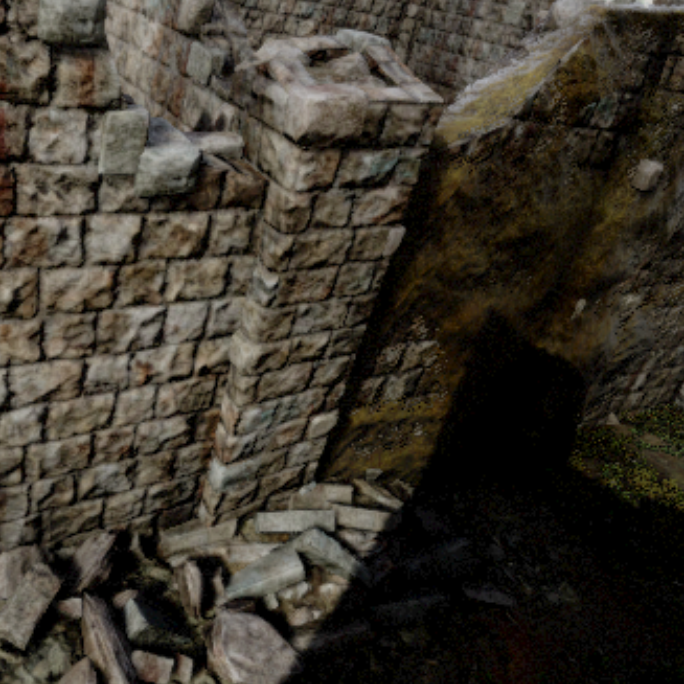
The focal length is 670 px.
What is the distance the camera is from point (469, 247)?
7.23 m

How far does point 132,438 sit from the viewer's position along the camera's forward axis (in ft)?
19.7

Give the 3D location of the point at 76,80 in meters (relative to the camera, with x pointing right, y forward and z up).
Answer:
(-1.73, 4.01, 1.70)

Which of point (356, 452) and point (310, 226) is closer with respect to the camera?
point (310, 226)

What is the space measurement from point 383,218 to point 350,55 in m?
1.43

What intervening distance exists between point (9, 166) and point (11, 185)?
0.14 m

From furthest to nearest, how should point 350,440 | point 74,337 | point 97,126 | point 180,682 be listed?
point 350,440
point 180,682
point 74,337
point 97,126

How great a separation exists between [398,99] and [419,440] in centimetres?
477

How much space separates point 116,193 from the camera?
461 centimetres

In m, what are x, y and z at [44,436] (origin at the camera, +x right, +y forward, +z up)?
(-2.52, 5.41, -0.79)

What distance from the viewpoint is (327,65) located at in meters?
5.61

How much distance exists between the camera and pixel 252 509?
733 centimetres

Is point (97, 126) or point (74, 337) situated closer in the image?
point (97, 126)

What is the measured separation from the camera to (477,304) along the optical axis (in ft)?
25.8

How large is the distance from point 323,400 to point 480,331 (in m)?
2.32

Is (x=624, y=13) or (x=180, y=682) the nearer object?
(x=180, y=682)

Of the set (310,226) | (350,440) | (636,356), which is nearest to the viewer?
(310,226)

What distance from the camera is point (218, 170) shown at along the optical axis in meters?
4.99

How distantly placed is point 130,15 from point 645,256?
7407 millimetres

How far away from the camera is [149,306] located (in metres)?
5.31

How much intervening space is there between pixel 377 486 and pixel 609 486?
12.3ft

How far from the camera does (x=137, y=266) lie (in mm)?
5039

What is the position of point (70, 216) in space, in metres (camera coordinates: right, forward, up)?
(-1.96, 4.50, 0.90)
